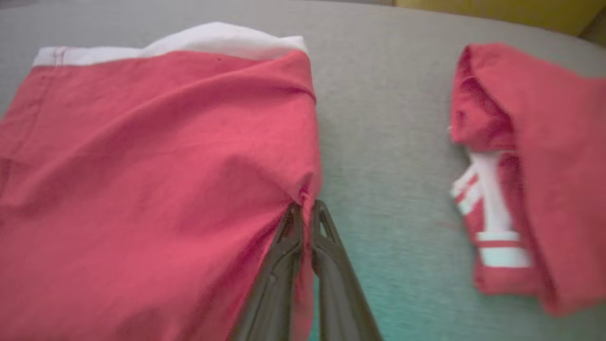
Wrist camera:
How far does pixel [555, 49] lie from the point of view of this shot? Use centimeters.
24.5

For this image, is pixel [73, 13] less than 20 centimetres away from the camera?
Nope

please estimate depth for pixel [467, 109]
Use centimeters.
14.8

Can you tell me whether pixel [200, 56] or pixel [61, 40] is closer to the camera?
pixel [200, 56]

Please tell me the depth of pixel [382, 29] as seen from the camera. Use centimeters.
24.1

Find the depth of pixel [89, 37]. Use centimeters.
23.7

